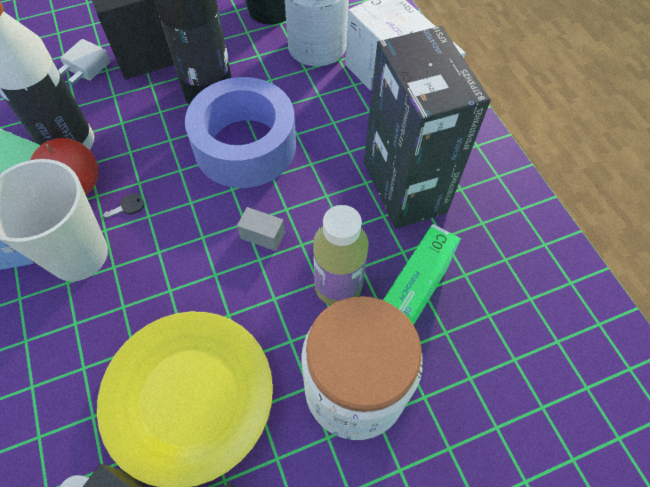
In terms of distance from the camera, does the key at <128, 205> exceed the plate at <184, 400>? (Y/N)
Y
Ranking the box at <422, 272> and point <232, 174> by distance from the camera, which comes out farther?
Point <232, 174> lies farther out.
Do you think point <572, 18> or point <154, 459> is closer to the camera?
Point <154, 459>.
For point <97, 65> and the bottle at <24, 72>, whose distance to the camera is larger?
Point <97, 65> is deeper.
Which is at less depth: point <355, 385> or point <438, 126>?
It looks like point <355, 385> is nearer.
